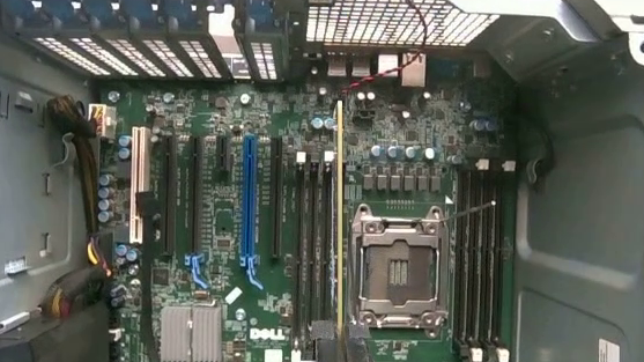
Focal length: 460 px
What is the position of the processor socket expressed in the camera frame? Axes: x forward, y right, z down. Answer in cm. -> 35.0, 6.9, 4.8
